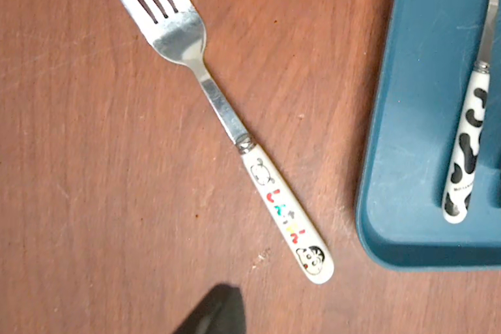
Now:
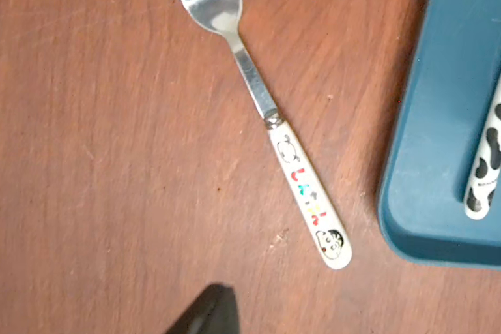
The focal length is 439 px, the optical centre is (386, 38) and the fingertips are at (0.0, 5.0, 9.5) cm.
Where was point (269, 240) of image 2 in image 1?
[251, 261]
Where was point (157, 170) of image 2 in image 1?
[134, 203]
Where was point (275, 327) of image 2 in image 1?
out of view
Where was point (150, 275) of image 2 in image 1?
[135, 305]
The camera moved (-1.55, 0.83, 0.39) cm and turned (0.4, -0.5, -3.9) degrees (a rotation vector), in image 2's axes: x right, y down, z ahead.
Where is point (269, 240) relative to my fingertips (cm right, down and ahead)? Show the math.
In image 1: (251, 261)
Lens distortion: small
Corrected for the turn = (251, 261) rotated by (-0.4, 0.5, 3.9) degrees = (240, 255)
Disparity in x = 240 - 269 = -29 px
Pixels from centre = 240 - 386 = -146 px
Depth = (focal length · move right - pixels from centre · move ahead) / disparity = (439 · (-1.55) - (-146) · 0.39) / (-29) = (-680.45 - (-56.94)) / (-29) = -623.51 / (-29) = 21.5 cm
Right of the camera ≈ -5.7 cm
Down from the camera ≈ 9.3 cm
Offset = (right, down, depth) - fingertips = (-5.7, 9.3, 21.5) - (0.0, 5.0, 9.5) = (-5.7, 4.3, 12.0) cm
Between the fingers? no
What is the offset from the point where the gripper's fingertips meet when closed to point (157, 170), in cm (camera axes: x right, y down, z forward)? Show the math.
In image 1: (134, 203)
Lens distortion: small
Corrected for the turn = (134, 203) rotated by (-0.4, 0.5, 3.9) degrees = (128, 188)
Disparity in x = 128 - 157 = -29 px
Pixels from centre = 128 - 386 = -258 px
Depth = (focal length · move right - pixels from centre · move ahead) / disparity = (439 · (-1.55) - (-258) · 0.39) / (-29) = (-680.45 - (-100.62)) / (-29) = -579.83 / (-29) = 20.0 cm
Right of the camera ≈ -10.4 cm
Down from the camera ≈ 5.6 cm
Offset = (right, down, depth) - fingertips = (-10.4, 5.6, 20.0) - (0.0, 5.0, 9.5) = (-10.4, 0.6, 10.5) cm
Between the fingers? no
